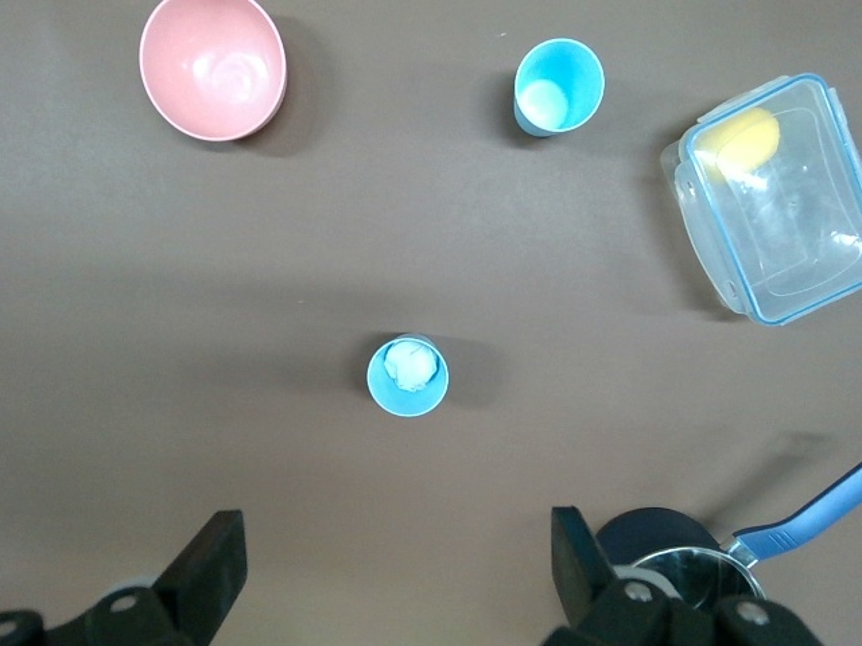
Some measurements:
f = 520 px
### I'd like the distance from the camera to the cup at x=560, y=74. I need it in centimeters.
50.0 centimeters

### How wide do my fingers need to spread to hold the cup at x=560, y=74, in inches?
3.3 inches

